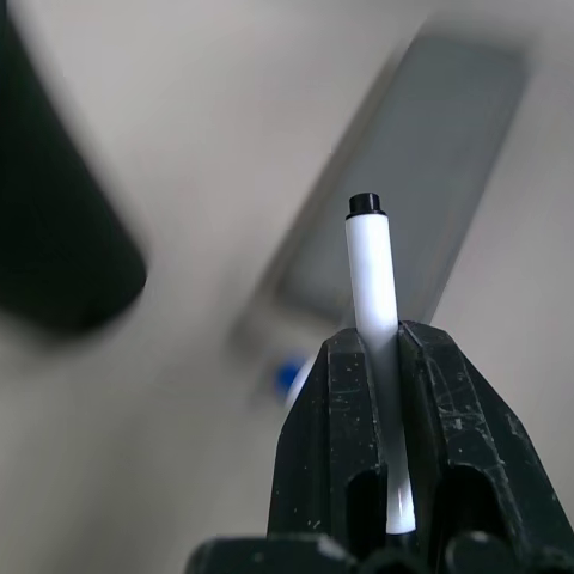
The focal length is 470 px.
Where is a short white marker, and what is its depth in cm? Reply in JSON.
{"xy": [371, 280], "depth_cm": 9.5}
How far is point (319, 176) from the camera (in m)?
0.205
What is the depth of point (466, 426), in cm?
6.4
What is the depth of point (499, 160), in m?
0.191
